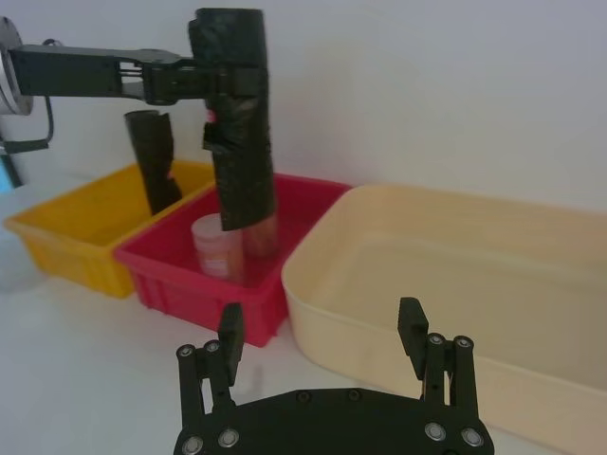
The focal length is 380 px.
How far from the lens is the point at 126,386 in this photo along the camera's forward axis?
31.7 cm

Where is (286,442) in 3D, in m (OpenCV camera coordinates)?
(-0.004, 0.057, 0.098)

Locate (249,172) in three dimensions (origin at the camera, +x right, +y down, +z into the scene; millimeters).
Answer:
(-47, -48, 328)

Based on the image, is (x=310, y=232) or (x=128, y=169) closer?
(x=310, y=232)

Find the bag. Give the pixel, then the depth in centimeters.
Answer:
(238, 124), 30.5 centimeters

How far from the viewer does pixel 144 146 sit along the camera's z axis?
0.472 metres

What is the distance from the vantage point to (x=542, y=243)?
0.426 meters

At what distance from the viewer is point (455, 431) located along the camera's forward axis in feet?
0.325

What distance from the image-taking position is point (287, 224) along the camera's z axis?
541mm

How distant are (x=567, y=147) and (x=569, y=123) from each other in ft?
0.082

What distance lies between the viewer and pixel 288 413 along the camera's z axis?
10.6cm

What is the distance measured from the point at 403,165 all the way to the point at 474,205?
9.7cm

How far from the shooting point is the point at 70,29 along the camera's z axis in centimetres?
58.4

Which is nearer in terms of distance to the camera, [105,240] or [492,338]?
[492,338]

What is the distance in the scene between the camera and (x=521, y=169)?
16.41 inches

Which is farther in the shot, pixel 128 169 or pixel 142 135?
pixel 128 169

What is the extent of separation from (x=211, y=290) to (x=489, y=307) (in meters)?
0.280

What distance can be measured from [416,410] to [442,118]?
38.7 centimetres
